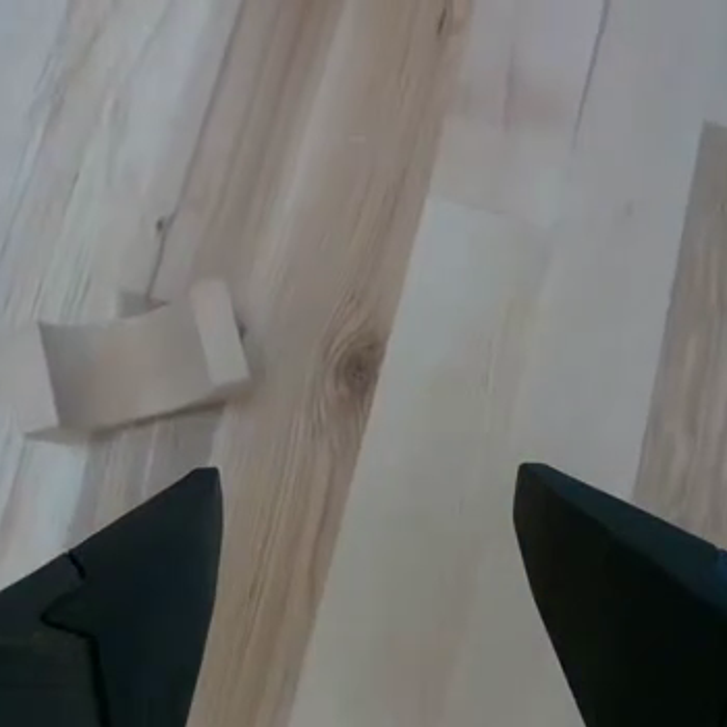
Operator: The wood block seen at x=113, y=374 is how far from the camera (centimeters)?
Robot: About 19.9 cm
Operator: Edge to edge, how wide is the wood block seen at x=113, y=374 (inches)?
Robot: About 1.2 in
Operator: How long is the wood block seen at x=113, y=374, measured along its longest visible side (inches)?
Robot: About 2.3 in
